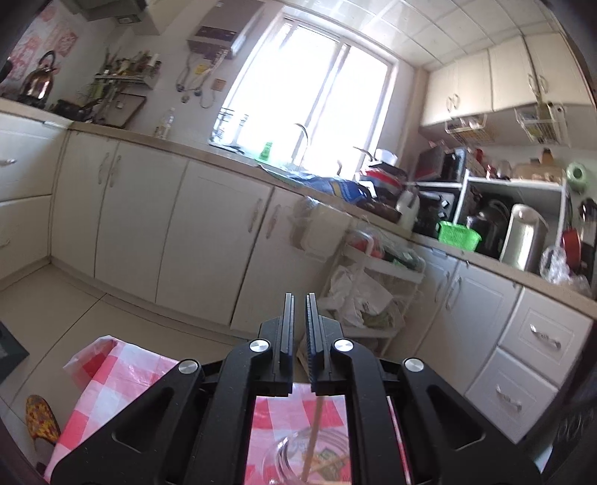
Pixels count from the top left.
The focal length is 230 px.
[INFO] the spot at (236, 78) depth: 1.215 m.
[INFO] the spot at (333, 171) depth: 1.422 m.
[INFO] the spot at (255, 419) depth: 0.231 m.
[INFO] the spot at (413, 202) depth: 1.173 m.
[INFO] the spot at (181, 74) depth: 1.085 m.
